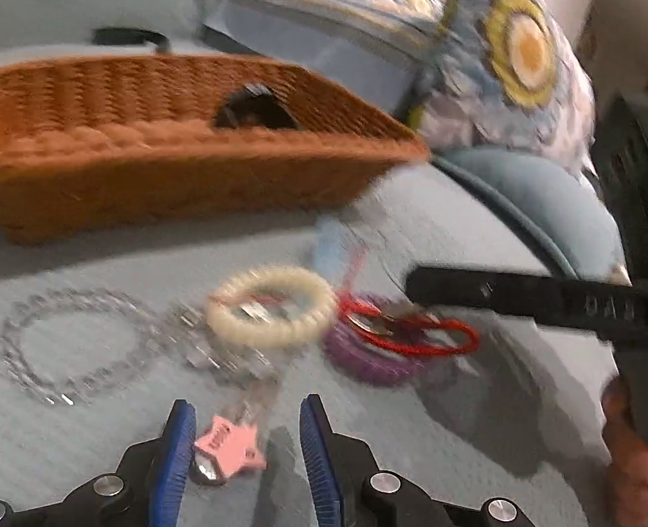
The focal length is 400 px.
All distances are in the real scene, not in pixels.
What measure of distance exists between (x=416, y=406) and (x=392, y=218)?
0.167m

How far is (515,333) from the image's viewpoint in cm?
24.1

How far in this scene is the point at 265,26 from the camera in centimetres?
78.6

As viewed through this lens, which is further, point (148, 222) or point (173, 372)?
point (148, 222)

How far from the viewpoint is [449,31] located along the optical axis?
0.453m

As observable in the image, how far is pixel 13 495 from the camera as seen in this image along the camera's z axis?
0.254ft

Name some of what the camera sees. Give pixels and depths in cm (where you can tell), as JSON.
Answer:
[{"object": "pink star tag", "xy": [227, 446], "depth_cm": 11.1}, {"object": "red cord", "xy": [436, 334]}]

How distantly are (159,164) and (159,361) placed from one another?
0.260ft

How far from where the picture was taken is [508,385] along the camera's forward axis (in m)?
0.199

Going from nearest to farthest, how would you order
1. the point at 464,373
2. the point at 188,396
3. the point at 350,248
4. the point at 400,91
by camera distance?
the point at 188,396 → the point at 464,373 → the point at 350,248 → the point at 400,91

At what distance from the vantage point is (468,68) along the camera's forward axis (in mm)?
459

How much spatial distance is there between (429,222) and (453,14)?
344 mm

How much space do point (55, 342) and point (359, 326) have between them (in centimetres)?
13.1

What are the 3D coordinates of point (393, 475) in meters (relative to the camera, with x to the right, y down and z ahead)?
(0.017, 0.045, 0.076)

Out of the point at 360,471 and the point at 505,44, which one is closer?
the point at 360,471

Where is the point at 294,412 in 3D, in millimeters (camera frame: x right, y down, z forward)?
(-10, 56, 143)

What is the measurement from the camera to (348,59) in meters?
0.622

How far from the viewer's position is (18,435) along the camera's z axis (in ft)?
0.304
